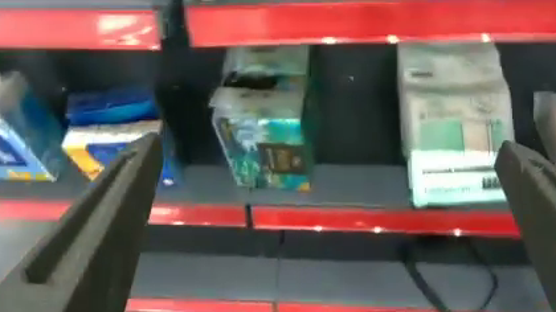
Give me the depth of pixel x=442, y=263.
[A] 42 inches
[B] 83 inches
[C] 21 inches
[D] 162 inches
[A]
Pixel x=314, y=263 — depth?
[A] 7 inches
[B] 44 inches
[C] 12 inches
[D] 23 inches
[B]
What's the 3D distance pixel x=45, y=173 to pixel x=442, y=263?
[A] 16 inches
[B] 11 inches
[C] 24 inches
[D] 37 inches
[D]
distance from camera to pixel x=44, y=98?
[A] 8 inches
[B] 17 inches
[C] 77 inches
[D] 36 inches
[D]
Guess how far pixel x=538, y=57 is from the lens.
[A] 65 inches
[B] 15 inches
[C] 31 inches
[C]
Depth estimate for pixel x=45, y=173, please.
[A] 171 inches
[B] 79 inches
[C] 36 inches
[C]
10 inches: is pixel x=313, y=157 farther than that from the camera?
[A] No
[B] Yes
[B]
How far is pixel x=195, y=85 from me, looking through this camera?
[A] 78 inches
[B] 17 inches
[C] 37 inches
[C]
